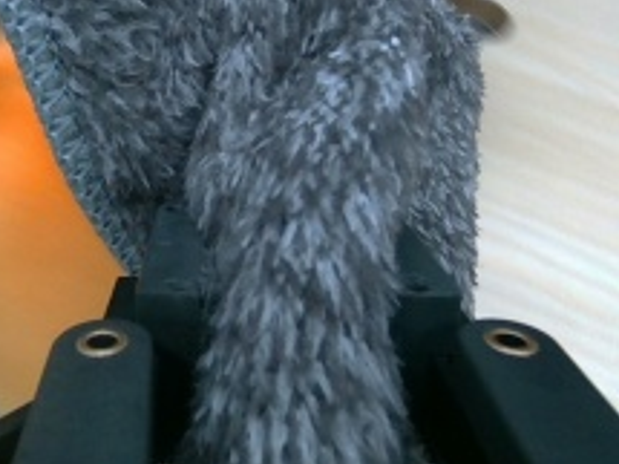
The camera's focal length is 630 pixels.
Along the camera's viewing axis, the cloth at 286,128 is 8.5 centimeters out.
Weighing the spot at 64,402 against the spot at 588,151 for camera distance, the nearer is the spot at 64,402.
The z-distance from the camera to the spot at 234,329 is 7.4 centimeters.
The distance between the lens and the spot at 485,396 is 6.8 centimeters.
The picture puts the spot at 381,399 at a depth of 7.3 centimeters.
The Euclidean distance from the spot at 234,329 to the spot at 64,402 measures 2.1 centimeters.
